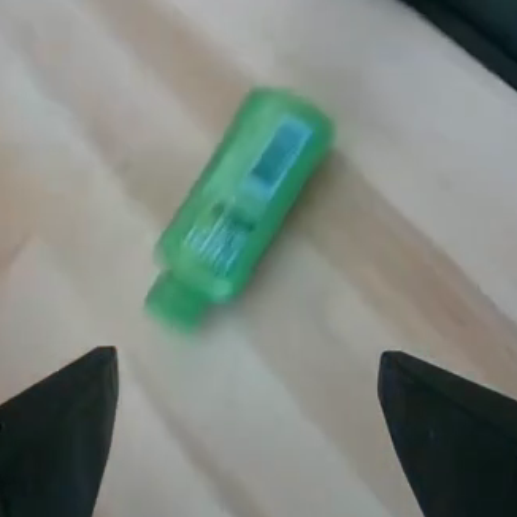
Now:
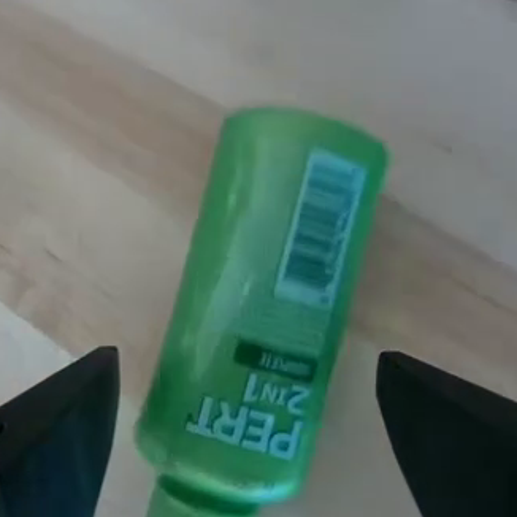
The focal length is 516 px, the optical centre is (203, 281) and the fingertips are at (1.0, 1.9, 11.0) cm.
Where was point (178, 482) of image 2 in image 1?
[171, 271]
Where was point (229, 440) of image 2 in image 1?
[198, 249]
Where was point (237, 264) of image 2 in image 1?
[227, 164]
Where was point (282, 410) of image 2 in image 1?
[230, 242]
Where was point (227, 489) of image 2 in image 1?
[194, 282]
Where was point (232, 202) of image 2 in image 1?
[234, 131]
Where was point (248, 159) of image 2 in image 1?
[254, 115]
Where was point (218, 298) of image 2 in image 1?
[213, 178]
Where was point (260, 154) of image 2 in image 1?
[261, 113]
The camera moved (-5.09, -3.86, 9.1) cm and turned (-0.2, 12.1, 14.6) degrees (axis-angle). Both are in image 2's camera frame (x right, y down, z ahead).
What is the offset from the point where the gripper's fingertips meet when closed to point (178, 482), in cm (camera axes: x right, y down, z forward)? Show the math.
Same point in image 1: (171, 271)
Lens distortion: small
Corrected for the turn = (171, 271) rotated by (0.2, -12.1, -14.6) degrees = (58, 292)
Parallax in y = 292 - 482 = -190 px
Pixels from centre = 292 - 281 = 11 px
Depth = (focal length × move down - pixels from centre × move ahead) / parallax = (516 × (-3.86) - 11 × 9.1) / (-190) = (-1991.76 - 100.1) / (-190) = -2091.86 / (-190) = 11.0 cm
Right of the camera = (x - centre x) × depth / focal length = (178 - 203) × 11.0 / 516 = -0.5 cm
Down from the camera = (y - centre y) × depth / focal length = (482 - 281) × 11.0 / 516 = 4.3 cm
Offset = (right, down, depth) - fingertips = (-0.5, 4.3, 11.0) - (1.0, 1.9, 11.0) = (-1.5, 2.4, 0.0) cm
Would closing now pinch that exact spot? no
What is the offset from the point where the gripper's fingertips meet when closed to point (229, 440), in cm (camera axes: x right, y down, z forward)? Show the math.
Same point in image 1: (198, 249)
Lens distortion: small
Corrected for the turn = (198, 249) rotated by (0.2, -12.1, -14.6) degrees = (80, 263)
Parallax in y = 263 - 440 = -177 px
Pixels from centre = 263 - 281 = -18 px
Depth = (focal length × move down - pixels from centre × move ahead) / parallax = (516 × (-3.86) - (-18) × 9.1) / (-177) = (-1991.76 - (-163.8)) / (-177) = -1827.96 / (-177) = 10.3 cm
Right of the camera = (x - centre x) × depth / focal length = (229 - 203) × 10.3 / 516 = 0.5 cm
Down from the camera = (y - centre y) × depth / focal length = (440 - 281) × 10.3 / 516 = 3.2 cm
Offset = (right, down, depth) - fingertips = (0.5, 3.2, 10.3) - (1.0, 1.9, 11.0) = (-0.5, 1.3, -0.7) cm
Would closing now pinch that exact spot? yes
